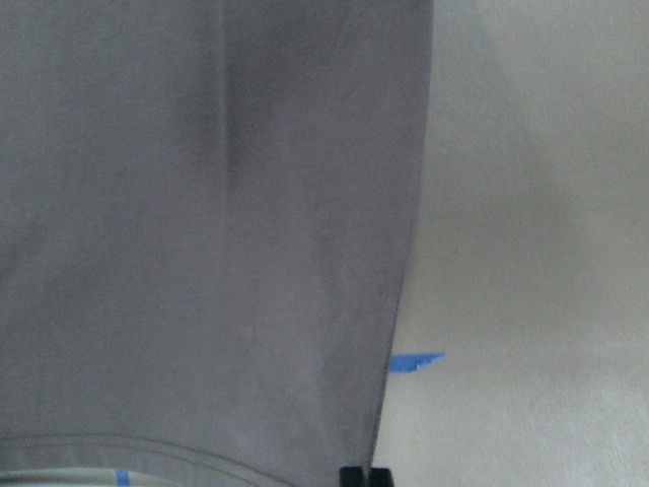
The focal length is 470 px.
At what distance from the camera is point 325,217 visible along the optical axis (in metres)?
0.248

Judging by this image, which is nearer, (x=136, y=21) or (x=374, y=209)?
(x=374, y=209)

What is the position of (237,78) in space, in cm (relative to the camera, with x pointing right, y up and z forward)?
(-4.8, 9.0, 25.8)

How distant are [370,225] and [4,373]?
0.765ft

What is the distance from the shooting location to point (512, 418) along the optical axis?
0.827ft

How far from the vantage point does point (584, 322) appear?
0.238 metres

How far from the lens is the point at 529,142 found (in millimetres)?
236

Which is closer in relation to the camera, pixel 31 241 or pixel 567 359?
pixel 567 359

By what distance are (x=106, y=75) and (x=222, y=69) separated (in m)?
0.074

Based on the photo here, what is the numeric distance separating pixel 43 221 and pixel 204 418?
0.492ft

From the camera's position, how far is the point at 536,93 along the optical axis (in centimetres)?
23.2

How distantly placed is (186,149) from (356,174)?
98 mm

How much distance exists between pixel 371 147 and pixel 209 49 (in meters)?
0.107

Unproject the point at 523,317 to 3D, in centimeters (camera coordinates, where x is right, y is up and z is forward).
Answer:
(10.3, -3.9, 24.5)

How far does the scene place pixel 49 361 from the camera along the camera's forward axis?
27.6 cm

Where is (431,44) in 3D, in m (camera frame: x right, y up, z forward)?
(0.054, 0.101, 0.238)

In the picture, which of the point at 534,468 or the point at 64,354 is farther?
the point at 64,354

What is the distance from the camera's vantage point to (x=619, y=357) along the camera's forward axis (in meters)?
0.237

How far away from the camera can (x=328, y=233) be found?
24.7 cm

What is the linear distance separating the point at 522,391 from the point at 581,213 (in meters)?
0.098

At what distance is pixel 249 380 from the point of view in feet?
0.825
